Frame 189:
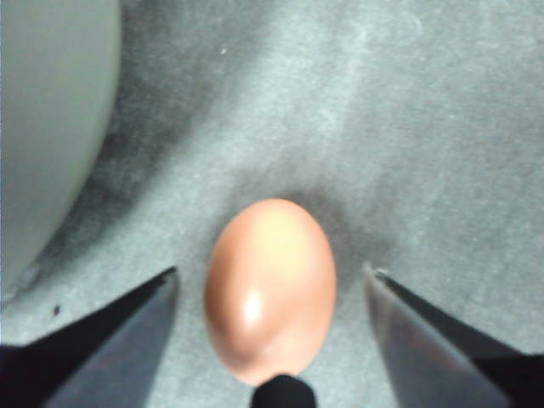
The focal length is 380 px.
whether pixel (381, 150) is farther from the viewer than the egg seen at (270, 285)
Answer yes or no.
yes
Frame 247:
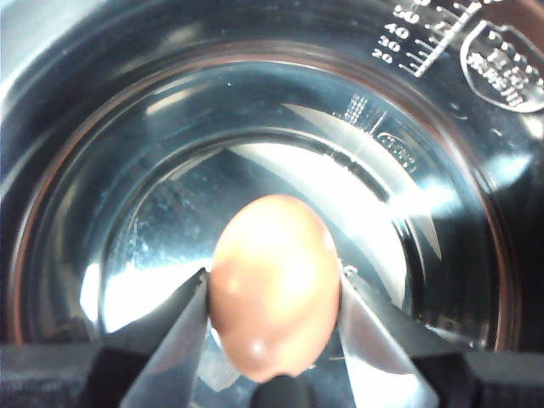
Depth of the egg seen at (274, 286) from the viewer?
The camera sees the egg seen at (274, 286) at a depth of 4.2 inches.
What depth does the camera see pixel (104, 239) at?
Pixel (104, 239) lies at roughly 6.2 inches from the camera.
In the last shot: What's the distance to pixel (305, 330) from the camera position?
Pixel (305, 330) has a depth from the camera of 4.3 inches.
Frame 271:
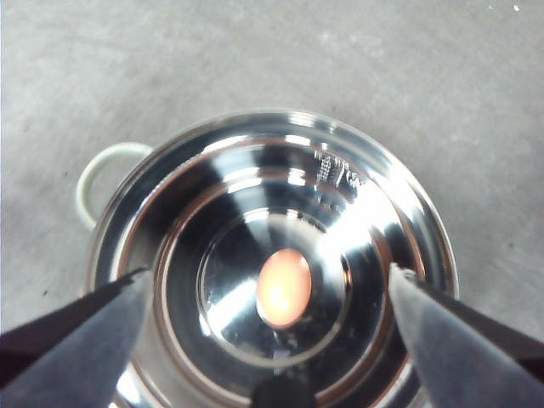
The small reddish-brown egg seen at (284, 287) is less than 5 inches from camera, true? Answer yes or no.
no
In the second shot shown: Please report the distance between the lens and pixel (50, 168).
The camera depth at pixel (50, 168) is 4.7 inches.
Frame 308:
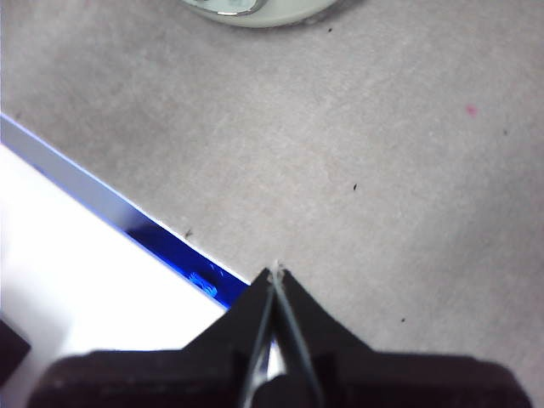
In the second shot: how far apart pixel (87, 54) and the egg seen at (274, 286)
Straight-line distance, pixel (87, 54) to the egg seen at (274, 286): 3.1 inches.
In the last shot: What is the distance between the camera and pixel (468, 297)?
From the lens, pixel (468, 297) is about 12.9 inches away.
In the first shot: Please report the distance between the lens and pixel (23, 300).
The depth of pixel (23, 300) is 5.8 inches.
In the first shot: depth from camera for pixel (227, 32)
Seen from the camera, pixel (227, 32) lies at a depth of 6.3 inches.
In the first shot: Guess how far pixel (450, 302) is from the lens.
The distance between the lens and pixel (450, 302) is 5.6 inches.
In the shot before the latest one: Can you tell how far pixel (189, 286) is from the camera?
The picture puts pixel (189, 286) at a depth of 12.4 inches.
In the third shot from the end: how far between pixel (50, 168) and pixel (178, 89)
A string stretched from pixel (50, 168) to pixel (178, 89) would measure 1.9 inches.
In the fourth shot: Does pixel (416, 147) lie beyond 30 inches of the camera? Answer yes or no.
no
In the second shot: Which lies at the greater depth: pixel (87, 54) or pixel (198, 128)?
Of the pair pixel (87, 54) and pixel (198, 128), the one farther out is pixel (198, 128).
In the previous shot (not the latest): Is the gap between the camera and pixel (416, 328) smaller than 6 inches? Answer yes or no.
yes
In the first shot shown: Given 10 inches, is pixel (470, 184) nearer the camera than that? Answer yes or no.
yes
